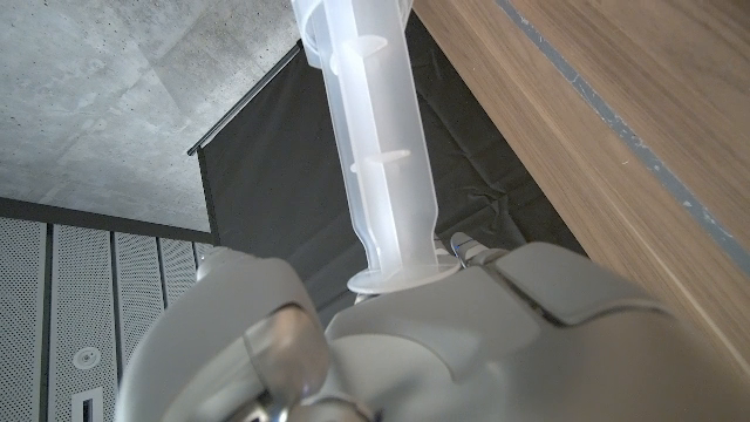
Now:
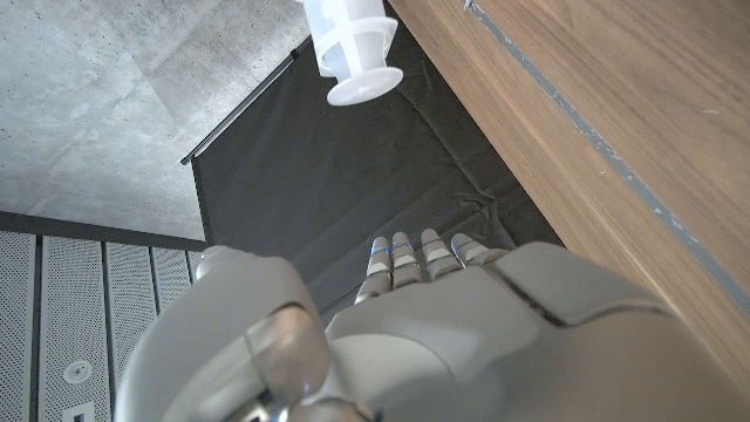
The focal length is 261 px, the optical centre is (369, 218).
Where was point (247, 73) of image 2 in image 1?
[253, 63]
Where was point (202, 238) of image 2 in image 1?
[208, 230]
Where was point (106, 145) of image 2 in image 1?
[113, 135]
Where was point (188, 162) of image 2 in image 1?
[194, 153]
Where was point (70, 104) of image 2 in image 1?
[78, 93]
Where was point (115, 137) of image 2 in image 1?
[122, 127]
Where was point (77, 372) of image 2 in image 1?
[87, 358]
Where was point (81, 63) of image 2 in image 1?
[87, 52]
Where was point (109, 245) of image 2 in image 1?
[117, 235]
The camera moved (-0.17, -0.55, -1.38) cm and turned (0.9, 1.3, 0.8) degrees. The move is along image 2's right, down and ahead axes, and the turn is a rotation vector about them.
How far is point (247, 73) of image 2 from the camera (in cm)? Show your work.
In image 1: (253, 63)
Lens distortion: small, but non-square pixels can throw off triangulation
Depth ≈ 96.3 cm
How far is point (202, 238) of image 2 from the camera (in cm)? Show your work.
In image 1: (208, 230)
Lens distortion: small
With the camera's turn undone = (208, 230) rotated by (-0.9, -1.3, -0.8) degrees = (200, 237)
Parallax in x = 200 - 202 = -2 px, too small to triangulate
Depth ≈ 166.7 cm
